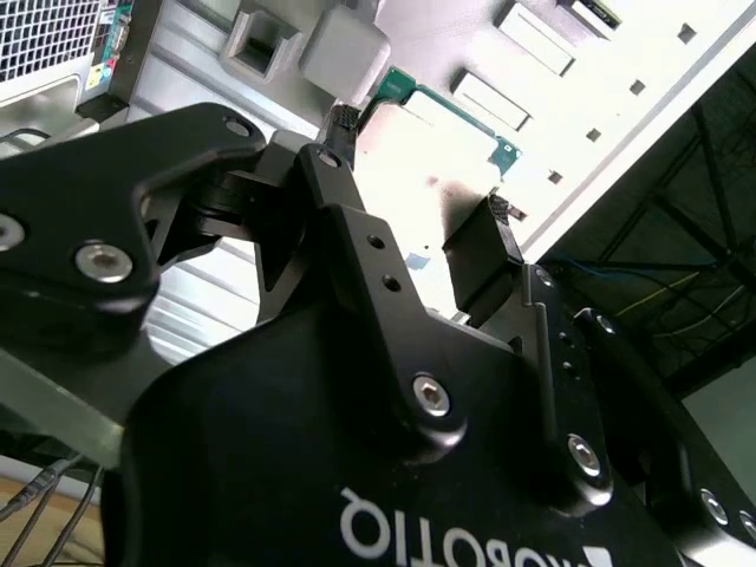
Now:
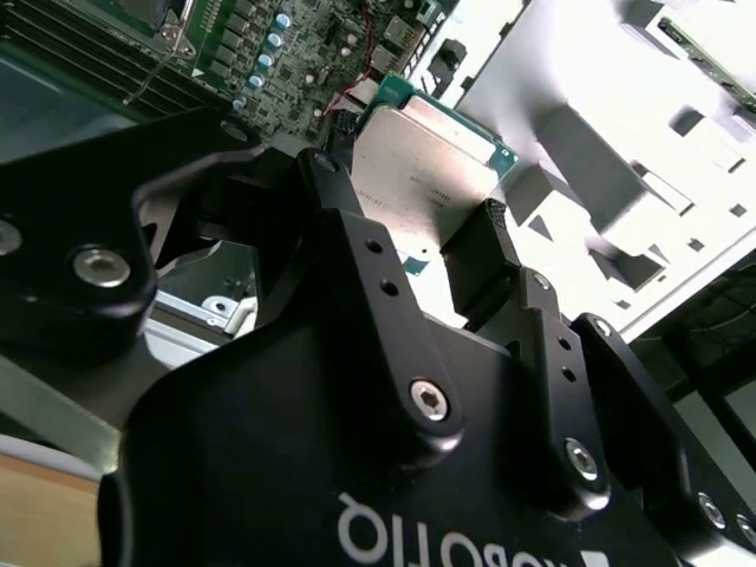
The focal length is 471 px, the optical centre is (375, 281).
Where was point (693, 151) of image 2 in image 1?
[522, 47]
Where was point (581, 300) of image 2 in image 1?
hidden
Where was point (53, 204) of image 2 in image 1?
on the gripper
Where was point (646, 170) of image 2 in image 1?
[472, 70]
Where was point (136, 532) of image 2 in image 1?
on the gripper
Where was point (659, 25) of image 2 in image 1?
out of view
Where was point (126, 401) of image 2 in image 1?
on the gripper
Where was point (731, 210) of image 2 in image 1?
[588, 131]
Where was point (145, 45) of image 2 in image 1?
out of view
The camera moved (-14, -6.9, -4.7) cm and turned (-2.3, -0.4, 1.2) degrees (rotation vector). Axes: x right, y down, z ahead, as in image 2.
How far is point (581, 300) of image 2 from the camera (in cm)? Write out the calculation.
Same point in image 1: hidden, so can't triangulate
Estimated depth ≈ 44.1 cm
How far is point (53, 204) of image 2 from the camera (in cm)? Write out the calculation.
Same point in image 1: it moves with the camera, so can't triangulate
Estimated depth ≈ 6.8 cm
